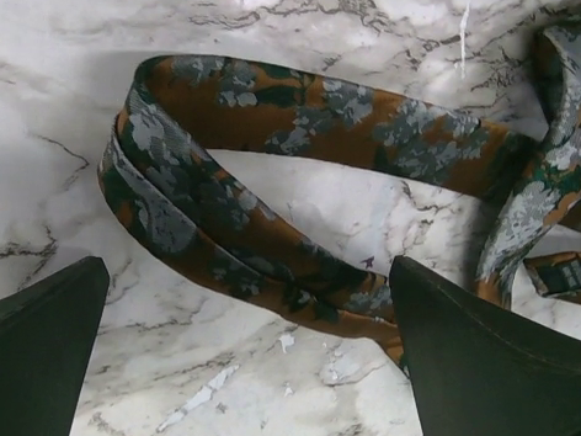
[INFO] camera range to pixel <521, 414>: 7.7 centimeters
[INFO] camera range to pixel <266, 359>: 19.9 centimeters
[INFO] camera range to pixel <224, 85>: 13.1 centimeters
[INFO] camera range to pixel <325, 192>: 17.9 centimeters
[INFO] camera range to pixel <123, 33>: 12.9 centimeters
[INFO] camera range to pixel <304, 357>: 20.9 centimeters
